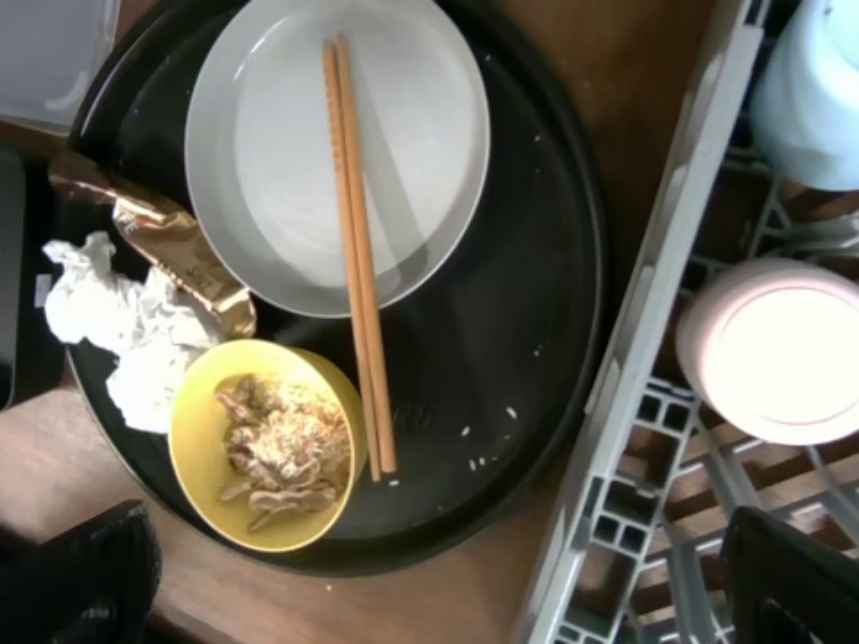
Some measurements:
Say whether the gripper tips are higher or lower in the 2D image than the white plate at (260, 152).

Lower

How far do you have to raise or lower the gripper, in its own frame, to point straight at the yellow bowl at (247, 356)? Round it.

0.09 m down

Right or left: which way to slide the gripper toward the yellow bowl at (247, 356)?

Left

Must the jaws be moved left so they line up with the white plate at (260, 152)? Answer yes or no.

Yes

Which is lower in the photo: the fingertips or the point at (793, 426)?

The fingertips

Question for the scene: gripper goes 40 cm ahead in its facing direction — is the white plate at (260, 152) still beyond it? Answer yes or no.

No

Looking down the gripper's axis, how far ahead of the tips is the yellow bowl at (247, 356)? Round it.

0.23 m

